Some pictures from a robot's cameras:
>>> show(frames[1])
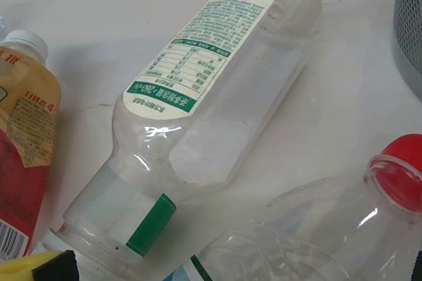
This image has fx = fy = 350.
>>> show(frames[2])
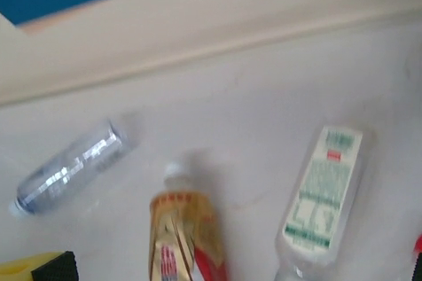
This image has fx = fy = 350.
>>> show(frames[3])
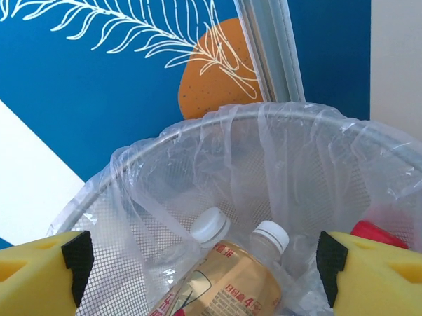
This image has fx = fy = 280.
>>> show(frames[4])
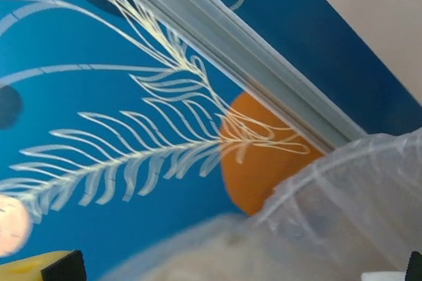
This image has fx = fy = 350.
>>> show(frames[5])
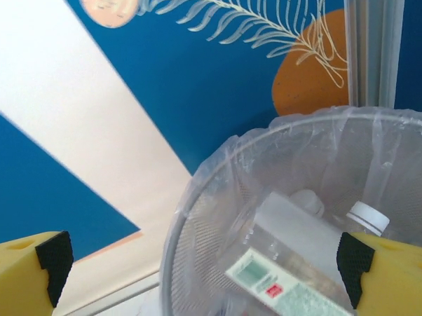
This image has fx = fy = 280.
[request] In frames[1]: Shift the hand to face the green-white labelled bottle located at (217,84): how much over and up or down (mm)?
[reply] left 13 millimetres, then up 26 millimetres
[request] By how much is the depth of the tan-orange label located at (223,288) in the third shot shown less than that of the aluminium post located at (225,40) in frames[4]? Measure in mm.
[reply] 128 millimetres
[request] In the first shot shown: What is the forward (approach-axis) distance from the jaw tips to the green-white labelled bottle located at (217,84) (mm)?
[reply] 85 millimetres
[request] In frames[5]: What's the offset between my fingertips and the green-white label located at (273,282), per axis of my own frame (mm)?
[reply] right 42 millimetres, then down 77 millimetres, then forward 45 millimetres
